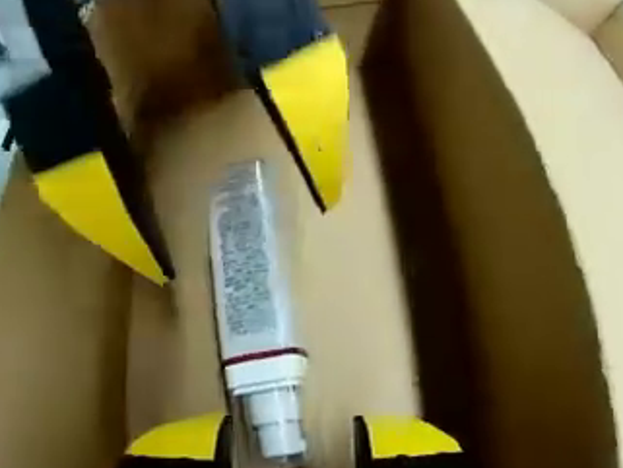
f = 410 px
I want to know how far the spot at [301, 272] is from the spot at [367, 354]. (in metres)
0.045m
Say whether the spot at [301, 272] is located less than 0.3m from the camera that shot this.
yes
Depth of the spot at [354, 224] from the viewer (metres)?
0.180m
